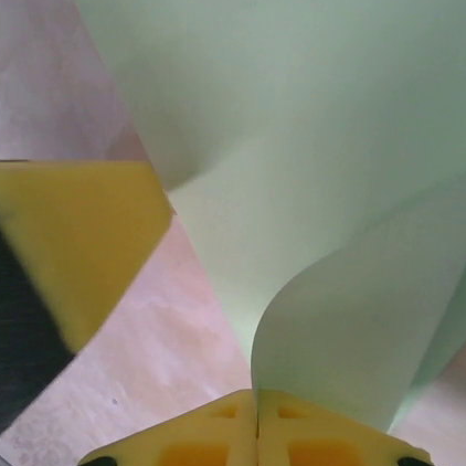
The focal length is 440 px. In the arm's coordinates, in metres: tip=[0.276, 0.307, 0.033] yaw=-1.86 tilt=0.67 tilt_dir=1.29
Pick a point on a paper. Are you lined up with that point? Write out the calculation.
Paper: pixel (331, 125)
Going straight down, the gripper lands at: (309, 362)
Offset right in the image ~ 0.000 m
Offset up in the image ~ 0.056 m
Image right, in the arm's axes = (cos(yaw), sin(yaw)) = (cos(-1.86), sin(-1.86)) = (-0.285, -0.958)
Image up, in the arm's axes = (-sin(yaw), cos(yaw)) = (0.958, -0.285)
Move = offset right * image right + offset up * image up = 0.000 * (-0.285, -0.958) + 0.056 * (0.958, -0.285) = (0.054, -0.016) m
New position = tip + move = (0.276, 0.307) + (0.054, -0.016) = (0.330, 0.291) m
Length of the move = sqrt(0.054**2 + (-0.016)**2) = 0.056 m
Lined up (within 0.02 m)? 0.056 >= 0.02, so no
